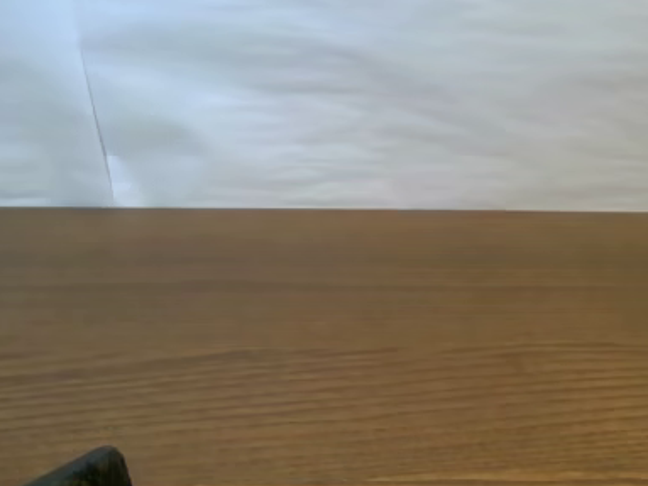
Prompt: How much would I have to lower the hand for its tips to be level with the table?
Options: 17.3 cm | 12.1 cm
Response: 17.3 cm

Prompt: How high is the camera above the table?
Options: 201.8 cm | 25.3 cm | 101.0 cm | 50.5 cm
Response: 25.3 cm

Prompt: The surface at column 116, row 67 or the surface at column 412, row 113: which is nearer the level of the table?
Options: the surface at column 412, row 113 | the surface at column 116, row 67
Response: the surface at column 412, row 113

